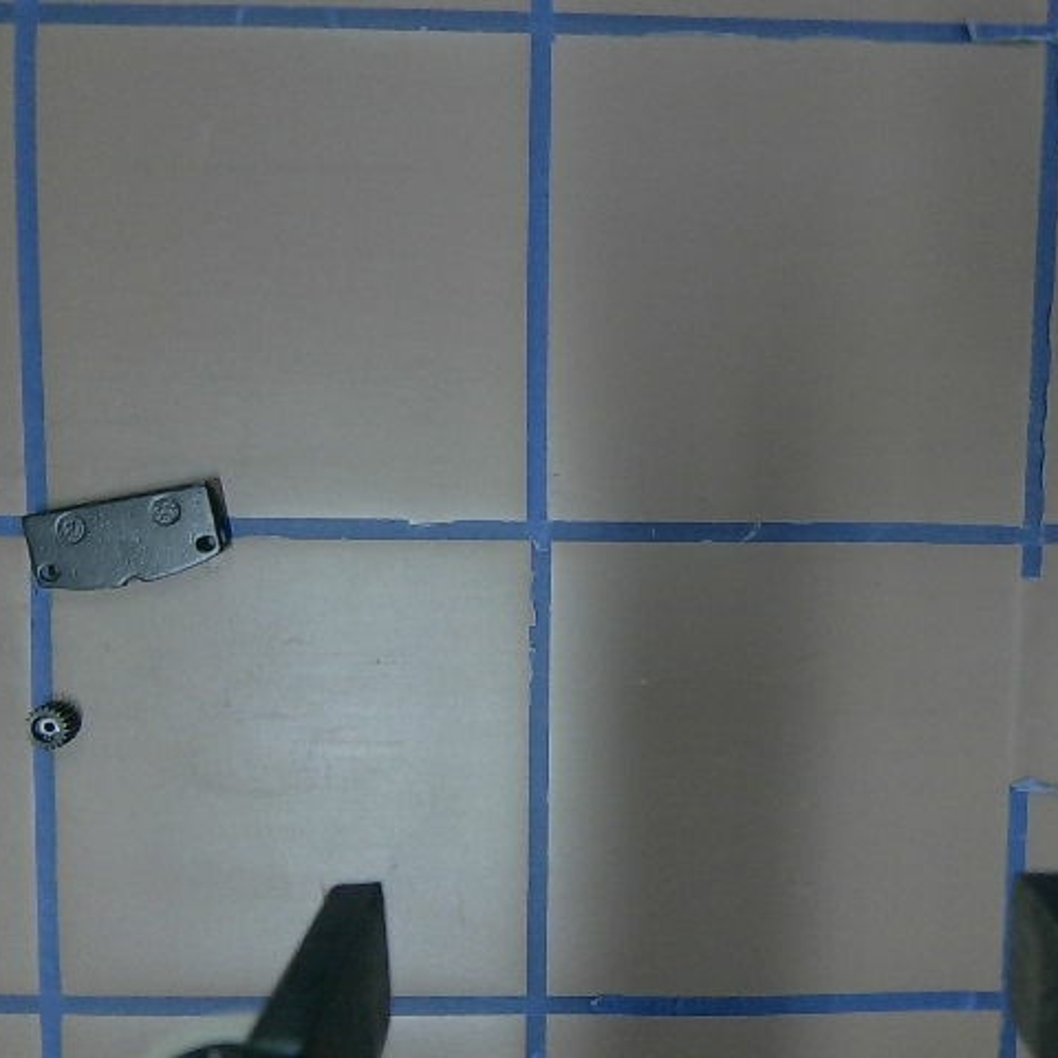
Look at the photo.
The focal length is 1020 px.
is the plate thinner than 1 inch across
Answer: nope
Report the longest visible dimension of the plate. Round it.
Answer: approx. 4 inches
